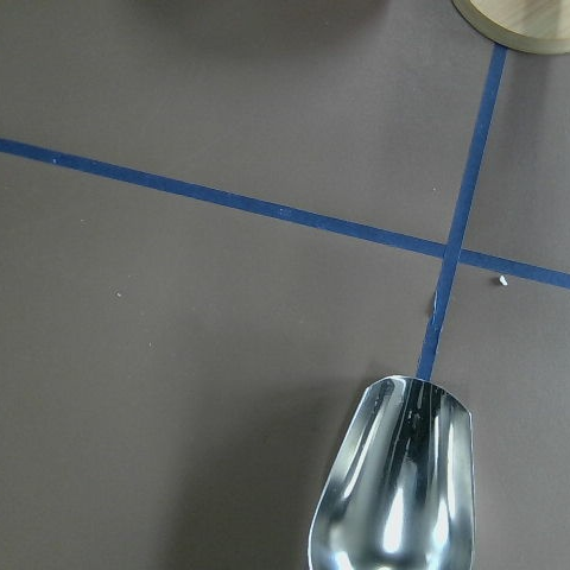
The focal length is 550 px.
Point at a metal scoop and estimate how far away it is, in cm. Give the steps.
Location: (396, 487)
Edges: (329, 472), (473, 472)
Apparent size = 473 − 329 = 144 px
True size ≈ 9.2 cm
Depth = focal length × true size / apparent size = 550 × 9.2 / 144 = 35.1 cm
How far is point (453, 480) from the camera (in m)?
0.343
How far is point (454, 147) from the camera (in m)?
0.390
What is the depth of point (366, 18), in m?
0.402
